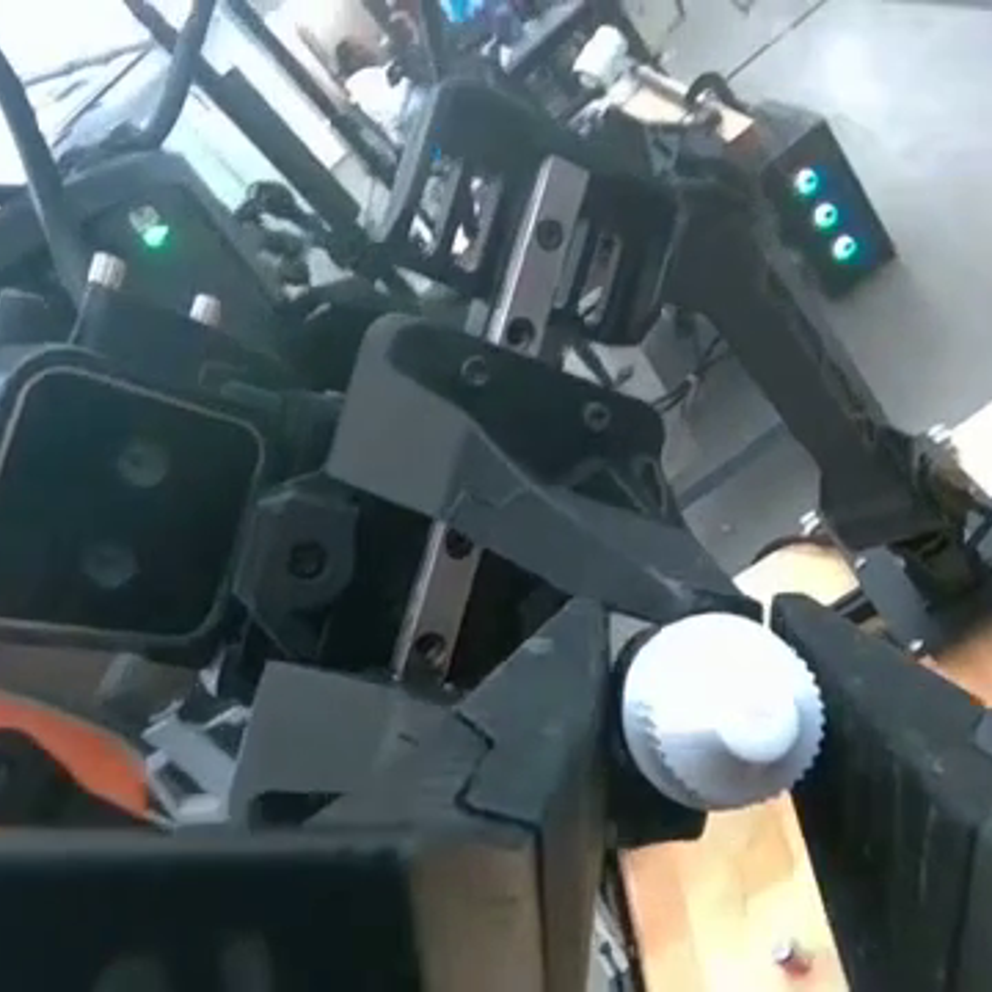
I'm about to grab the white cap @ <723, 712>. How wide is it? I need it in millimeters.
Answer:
Probably around 19 millimeters.
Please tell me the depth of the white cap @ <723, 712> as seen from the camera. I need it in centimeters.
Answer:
Estimated at 7.6 centimeters.
